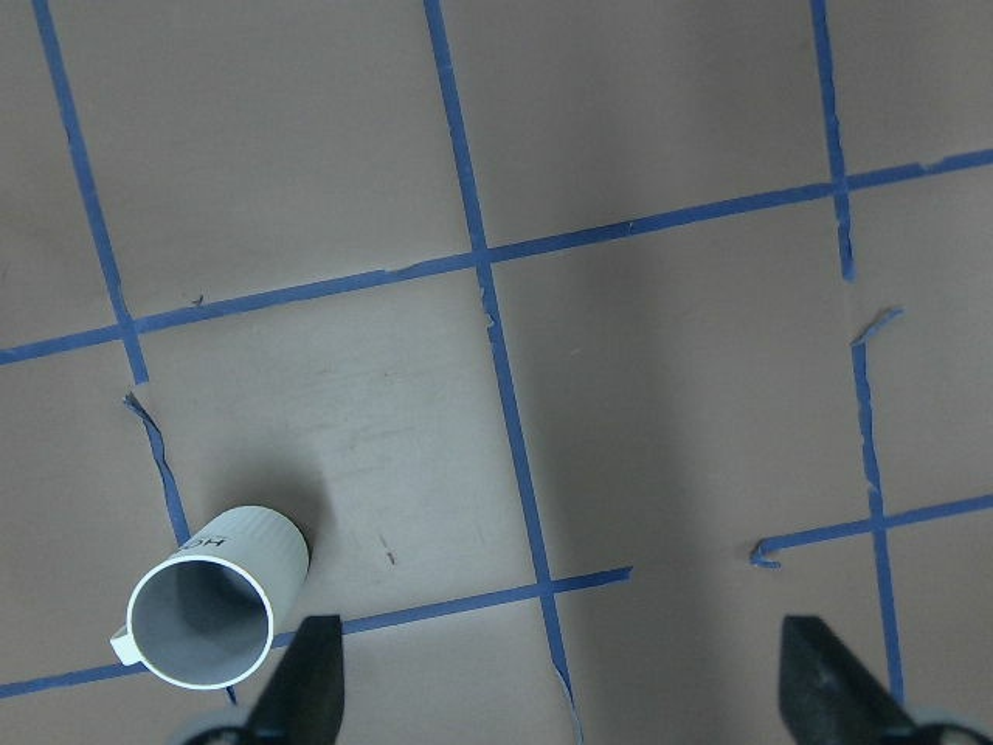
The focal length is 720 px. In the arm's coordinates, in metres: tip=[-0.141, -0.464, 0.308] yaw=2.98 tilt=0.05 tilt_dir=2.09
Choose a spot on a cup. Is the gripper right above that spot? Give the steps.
Cup: pixel (205, 613)
Going straight down, the gripper lands at: (508, 388)
Gap right in the image ≈ -0.202 m
Gap up in the image ≈ -0.138 m
Image right, in the arm's axes = (cos(yaw), sin(yaw)) = (cos(2.98), sin(2.98)) = (-0.987, 0.161)
Image up, in the arm's axes = (-sin(yaw), cos(yaw)) = (-0.161, -0.987)
Move = gap right × image right + gap up × image up = -0.202 × (-0.987, 0.161) + (-0.138) × (-0.161, -0.987) = (0.222, 0.104) m
Target = tip + move = (-0.141, -0.464) + (0.222, 0.104) = (0.081, -0.360) m
Length of the move = √(0.222² + 0.104²) = 0.245 m
Lined up (within 0.02 m)? 0.245 ≥ 0.02, so no
